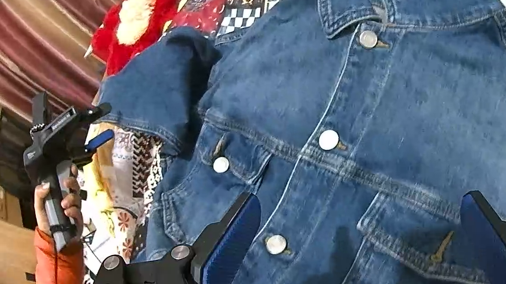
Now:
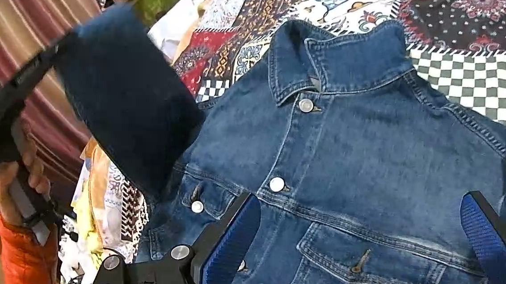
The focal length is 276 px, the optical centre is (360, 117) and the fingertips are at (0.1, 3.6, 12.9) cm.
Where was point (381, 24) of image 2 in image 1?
out of view
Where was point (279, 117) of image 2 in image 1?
[332, 52]
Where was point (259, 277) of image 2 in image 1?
[306, 263]
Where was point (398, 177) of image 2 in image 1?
[483, 138]
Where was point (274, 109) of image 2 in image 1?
[324, 42]
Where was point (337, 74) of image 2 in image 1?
[409, 4]
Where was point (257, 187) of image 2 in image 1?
[302, 142]
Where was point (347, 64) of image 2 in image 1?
out of view
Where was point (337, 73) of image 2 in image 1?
[409, 3]
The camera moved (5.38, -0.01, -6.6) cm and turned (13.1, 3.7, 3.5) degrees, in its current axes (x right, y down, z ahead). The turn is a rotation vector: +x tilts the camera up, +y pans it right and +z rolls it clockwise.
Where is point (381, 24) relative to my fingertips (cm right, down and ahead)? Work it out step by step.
In image 1: out of view, so can't triangulate
Depth by eye ≈ 33.3 cm
Right of the camera ≈ 2.7 cm
Down from the camera ≈ -11.8 cm
Offset = (right, down, depth) − fingertips = (2.7, -11.8, 33.3) − (0.1, 3.6, 12.9) = (2.6, -15.4, 20.4) cm
Is that point where the fingertips would close? no
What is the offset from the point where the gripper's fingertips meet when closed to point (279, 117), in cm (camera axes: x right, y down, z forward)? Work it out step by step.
In image 1: (332, 52)
Lens distortion: small
Corrected for the turn = (332, 52) rotated by (-13.1, -3.7, -3.5) degrees = (313, 118)
Disparity in x = 313 − 279 = 34 px
Pixels from centre = 313 − 360 = -47 px
Depth = (focal length × move right − pixels from centre × move ahead) ÷ disparity = (276 × 5.38 − (-47) × (-6.6)) ÷ 34 = (1484.88 − 310.2) ÷ 34 = 1174.68 ÷ 34 = 34.5 cm
Right of the camera ≈ -10.4 cm
Down from the camera ≈ 0.0 cm
Offset = (right, down, depth) − fingertips = (-10.4, 0.0, 34.5) − (0.1, 3.6, 12.9) = (-10.5, -3.6, 21.6) cm
Is that point where the fingertips would close? no
